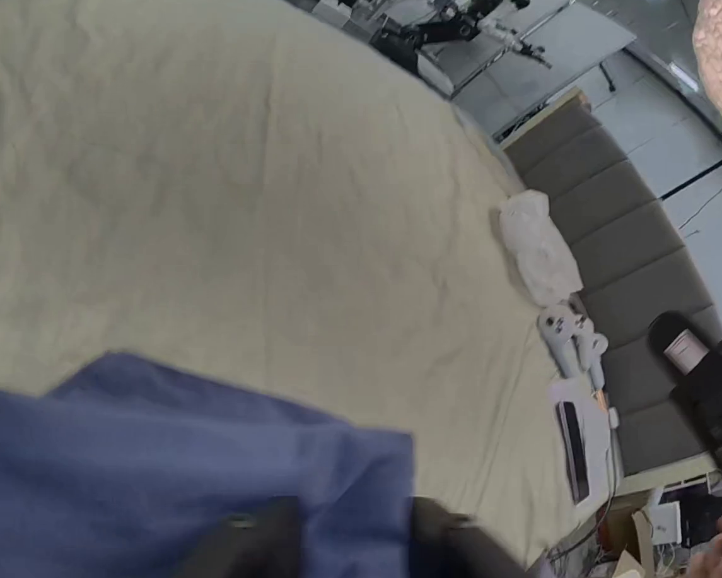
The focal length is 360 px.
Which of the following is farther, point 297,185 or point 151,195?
point 297,185

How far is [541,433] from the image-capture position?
41.2 centimetres

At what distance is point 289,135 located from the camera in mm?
373

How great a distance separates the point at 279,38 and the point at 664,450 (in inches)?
44.78

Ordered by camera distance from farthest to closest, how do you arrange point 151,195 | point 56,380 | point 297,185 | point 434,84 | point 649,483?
point 434,84
point 649,483
point 297,185
point 151,195
point 56,380

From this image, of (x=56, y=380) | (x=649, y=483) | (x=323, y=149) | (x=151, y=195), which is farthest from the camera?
(x=649, y=483)

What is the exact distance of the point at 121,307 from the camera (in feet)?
0.580

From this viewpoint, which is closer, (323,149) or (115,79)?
(115,79)

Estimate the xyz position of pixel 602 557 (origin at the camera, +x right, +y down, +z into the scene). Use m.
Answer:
(1.324, 1.369, 1.237)

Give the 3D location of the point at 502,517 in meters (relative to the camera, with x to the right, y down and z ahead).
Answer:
(0.144, 0.223, 0.287)

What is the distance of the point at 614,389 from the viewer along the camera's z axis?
0.710 metres

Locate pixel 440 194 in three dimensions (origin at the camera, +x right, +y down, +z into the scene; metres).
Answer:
(0.125, -0.153, 0.554)

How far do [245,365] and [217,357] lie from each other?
0.019 m

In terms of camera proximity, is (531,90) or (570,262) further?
(531,90)

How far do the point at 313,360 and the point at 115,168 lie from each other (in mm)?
207

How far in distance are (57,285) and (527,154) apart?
1283mm

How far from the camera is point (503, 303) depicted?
0.513 m

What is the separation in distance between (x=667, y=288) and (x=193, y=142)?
0.972 m

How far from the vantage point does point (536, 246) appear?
0.608 m

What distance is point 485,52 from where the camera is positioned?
119.36 inches

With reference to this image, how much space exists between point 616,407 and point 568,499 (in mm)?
445

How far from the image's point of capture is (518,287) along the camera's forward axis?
1.924 ft

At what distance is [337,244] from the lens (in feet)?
1.075
